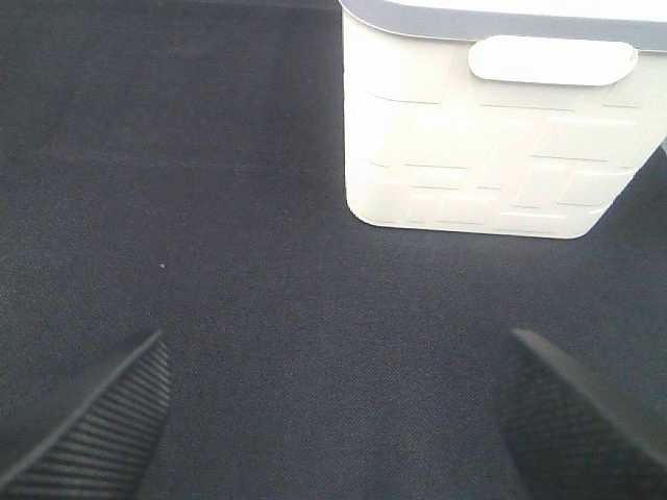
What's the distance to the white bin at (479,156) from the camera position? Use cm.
It's 36.9 centimetres away.

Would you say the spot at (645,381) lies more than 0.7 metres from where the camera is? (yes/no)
No.

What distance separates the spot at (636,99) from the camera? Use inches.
Depth: 12.5 inches.

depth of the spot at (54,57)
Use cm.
Estimated at 59.3 centimetres.

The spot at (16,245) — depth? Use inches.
I'd estimate 17.0 inches.

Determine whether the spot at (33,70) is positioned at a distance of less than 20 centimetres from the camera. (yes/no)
No.

